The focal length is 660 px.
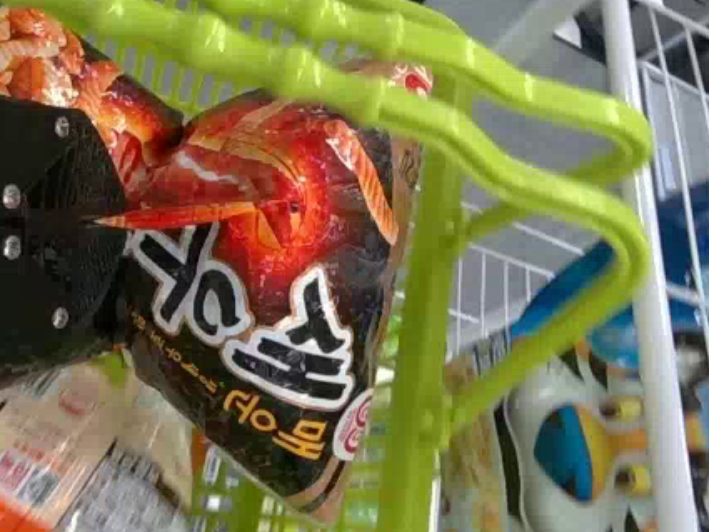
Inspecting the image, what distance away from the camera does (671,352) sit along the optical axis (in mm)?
227

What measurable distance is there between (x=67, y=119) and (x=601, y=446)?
34.2 centimetres

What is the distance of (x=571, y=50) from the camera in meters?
1.963

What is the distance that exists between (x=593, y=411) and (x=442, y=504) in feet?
0.456

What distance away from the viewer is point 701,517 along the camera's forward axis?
13.37 inches

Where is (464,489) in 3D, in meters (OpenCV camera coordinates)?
(0.073, 0.150, 0.452)

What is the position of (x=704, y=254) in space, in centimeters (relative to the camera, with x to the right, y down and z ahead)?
(19.5, -0.7, 36.8)

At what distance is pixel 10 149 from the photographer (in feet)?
0.426

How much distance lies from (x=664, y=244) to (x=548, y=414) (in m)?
0.124

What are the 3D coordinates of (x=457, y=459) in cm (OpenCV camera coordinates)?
(7.1, 13.2, 46.2)

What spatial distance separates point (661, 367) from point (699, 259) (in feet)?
0.572

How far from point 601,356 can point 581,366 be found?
15 millimetres

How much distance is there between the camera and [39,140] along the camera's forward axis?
13.8 cm

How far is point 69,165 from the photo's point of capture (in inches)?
6.00

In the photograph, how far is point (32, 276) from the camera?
0.142m

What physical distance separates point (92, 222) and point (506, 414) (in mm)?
333

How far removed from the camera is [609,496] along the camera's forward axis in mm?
373

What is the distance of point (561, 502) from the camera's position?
391 millimetres
